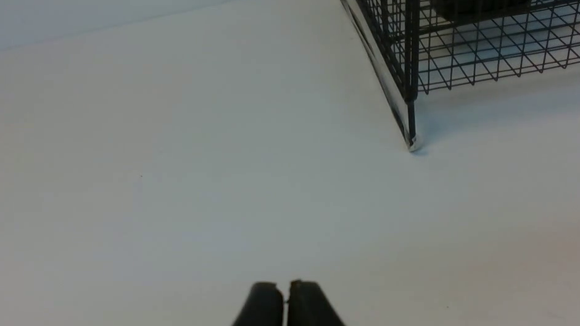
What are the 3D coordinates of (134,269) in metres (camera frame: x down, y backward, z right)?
(0.062, -0.319, -0.090)

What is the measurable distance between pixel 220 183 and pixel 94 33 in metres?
0.293

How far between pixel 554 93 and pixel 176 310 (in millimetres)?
286

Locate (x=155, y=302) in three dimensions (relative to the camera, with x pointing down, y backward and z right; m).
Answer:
(0.076, -0.299, -0.073)

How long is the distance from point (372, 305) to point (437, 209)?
0.250 feet

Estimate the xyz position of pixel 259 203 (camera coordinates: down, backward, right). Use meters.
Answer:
(0.025, -0.347, -0.019)

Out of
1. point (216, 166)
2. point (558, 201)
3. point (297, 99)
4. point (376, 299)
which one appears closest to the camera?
point (376, 299)

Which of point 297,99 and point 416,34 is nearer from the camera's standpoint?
point 416,34

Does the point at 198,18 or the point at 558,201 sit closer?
the point at 558,201

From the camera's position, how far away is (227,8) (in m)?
0.566

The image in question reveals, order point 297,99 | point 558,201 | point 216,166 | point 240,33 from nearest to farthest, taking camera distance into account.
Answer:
point 558,201 → point 216,166 → point 297,99 → point 240,33

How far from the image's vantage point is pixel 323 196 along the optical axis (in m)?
0.343

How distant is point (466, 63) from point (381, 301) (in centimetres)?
20.4

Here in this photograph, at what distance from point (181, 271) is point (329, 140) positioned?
0.137m

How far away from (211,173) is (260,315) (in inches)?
11.18

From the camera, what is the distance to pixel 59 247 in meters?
0.342

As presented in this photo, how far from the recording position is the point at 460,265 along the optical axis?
0.952ft

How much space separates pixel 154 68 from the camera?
495 mm

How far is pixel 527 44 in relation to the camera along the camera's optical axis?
0.432 m

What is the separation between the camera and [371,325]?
271 mm

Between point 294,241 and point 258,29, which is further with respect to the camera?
point 258,29

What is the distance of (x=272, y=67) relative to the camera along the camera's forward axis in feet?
1.532

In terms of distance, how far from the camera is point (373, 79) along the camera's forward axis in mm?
432
